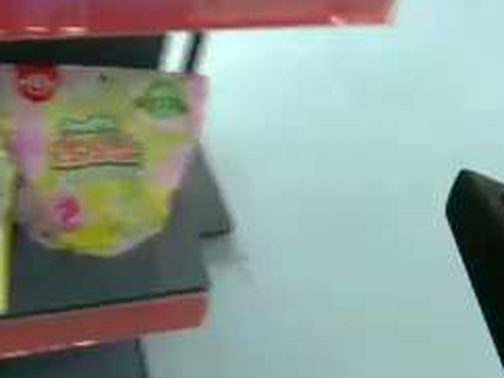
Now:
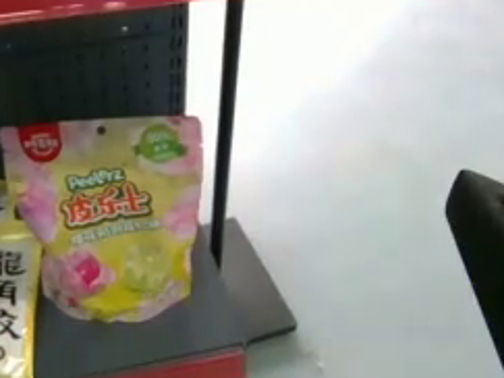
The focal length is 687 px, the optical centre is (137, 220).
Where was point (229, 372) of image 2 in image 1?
[189, 312]
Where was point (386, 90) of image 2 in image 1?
out of view
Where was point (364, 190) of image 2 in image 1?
[315, 96]
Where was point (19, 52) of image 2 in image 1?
out of view
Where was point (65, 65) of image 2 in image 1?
out of view
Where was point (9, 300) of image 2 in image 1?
out of view
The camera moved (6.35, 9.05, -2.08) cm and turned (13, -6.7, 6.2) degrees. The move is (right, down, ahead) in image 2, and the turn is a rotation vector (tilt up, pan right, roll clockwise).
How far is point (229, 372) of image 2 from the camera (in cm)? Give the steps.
In image 1: (189, 312)
Lens distortion: small
Corrected for the turn = (189, 312) rotated by (-13, 6.7, -6.2) degrees = (296, 470)
Parallax in y = 470 - 372 = 98 px
Pixels from centre = 470 - 220 = 250 px
Depth = (focal length * move down - pixels from centre * move ahead) / parallax = (687 * 9.05 - 250 * (-2.08)) / 98 = (6217.35 - (-520)) / 98 = 6737.35 / 98 = 68.7 cm
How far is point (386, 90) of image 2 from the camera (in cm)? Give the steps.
In image 1: out of view, so can't triangulate
Depth by eye ≈ 182.7 cm
